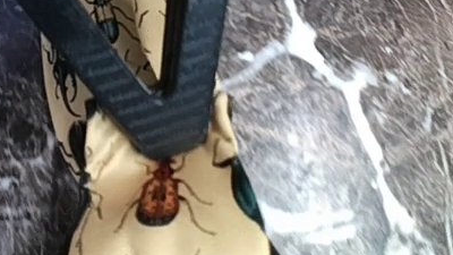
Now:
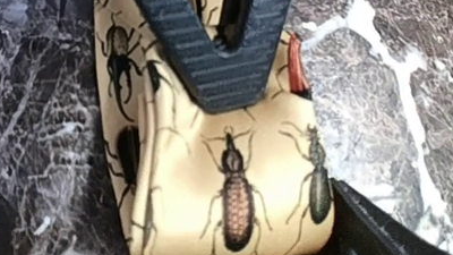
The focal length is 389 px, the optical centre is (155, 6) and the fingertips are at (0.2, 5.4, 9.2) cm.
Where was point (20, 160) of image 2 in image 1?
out of view
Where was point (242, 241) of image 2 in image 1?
out of view
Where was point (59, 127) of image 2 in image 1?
out of view
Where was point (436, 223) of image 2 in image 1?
[406, 241]
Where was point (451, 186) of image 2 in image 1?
[418, 200]
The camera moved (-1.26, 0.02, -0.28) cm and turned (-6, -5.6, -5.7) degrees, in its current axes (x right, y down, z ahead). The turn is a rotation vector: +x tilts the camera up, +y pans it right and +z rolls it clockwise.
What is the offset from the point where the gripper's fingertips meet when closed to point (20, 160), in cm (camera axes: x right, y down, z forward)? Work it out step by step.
In image 1: out of view, so can't triangulate
Depth ≈ 10.7 cm
Right of the camera ≈ -4.1 cm
Down from the camera ≈ 4.7 cm
From the fingertips = (right, down, depth) - fingertips = (-4.1, 4.7, 10.7) - (0.2, 5.4, 9.2) = (-4.3, -0.7, 1.5) cm
Between the fingers? no
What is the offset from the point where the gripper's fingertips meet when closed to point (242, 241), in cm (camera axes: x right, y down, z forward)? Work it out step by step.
In image 1: out of view, so can't triangulate
Depth ≈ 7.3 cm
Right of the camera ≈ 1.9 cm
Down from the camera ≈ 5.1 cm
From the fingertips = (right, down, depth) - fingertips = (1.9, 5.1, 7.3) - (0.2, 5.4, 9.2) = (1.7, -0.3, -1.9) cm
Between the fingers? maybe
